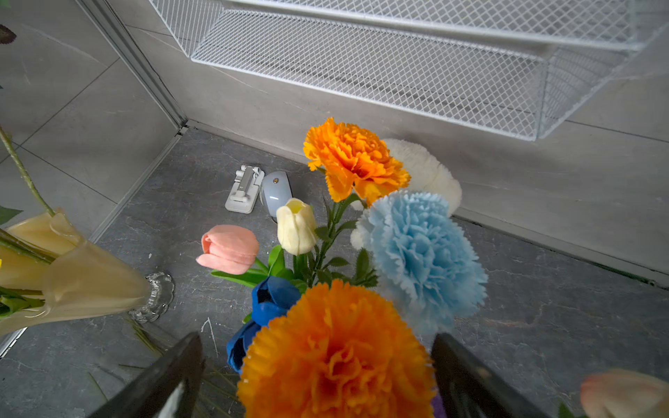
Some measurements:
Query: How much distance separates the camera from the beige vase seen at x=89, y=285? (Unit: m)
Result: 0.311
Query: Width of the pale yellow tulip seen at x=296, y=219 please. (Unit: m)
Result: 0.029
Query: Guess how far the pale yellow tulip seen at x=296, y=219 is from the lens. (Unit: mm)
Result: 167
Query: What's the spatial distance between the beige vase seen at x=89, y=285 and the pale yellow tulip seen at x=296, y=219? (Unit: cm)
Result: 33.7
